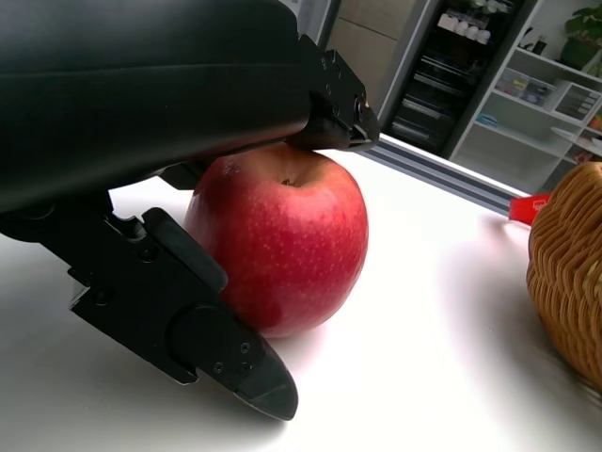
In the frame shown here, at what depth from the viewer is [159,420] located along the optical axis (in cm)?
11.6

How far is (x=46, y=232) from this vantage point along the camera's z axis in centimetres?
7.5

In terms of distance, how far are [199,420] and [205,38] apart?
0.366 feet

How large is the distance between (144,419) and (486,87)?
9.547ft

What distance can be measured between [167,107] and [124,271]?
4.0 cm

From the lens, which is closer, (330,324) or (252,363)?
(252,363)

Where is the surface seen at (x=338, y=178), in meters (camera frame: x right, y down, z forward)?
(0.011, -0.016, 0.129)

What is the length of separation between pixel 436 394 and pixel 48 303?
6.20 inches

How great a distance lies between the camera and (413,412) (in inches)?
5.64

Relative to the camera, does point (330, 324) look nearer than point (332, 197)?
No

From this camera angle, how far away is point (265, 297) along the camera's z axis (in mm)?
114

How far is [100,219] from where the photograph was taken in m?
0.08

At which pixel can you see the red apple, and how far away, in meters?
(283, 245), 0.112 meters

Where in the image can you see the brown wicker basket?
(570, 265)

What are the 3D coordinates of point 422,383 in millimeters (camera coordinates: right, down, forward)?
(49, 67, 157)

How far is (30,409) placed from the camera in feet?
0.36

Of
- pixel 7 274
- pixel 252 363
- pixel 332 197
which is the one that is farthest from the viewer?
pixel 7 274

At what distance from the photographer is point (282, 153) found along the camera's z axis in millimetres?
131

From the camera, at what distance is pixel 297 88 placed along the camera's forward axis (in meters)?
0.09
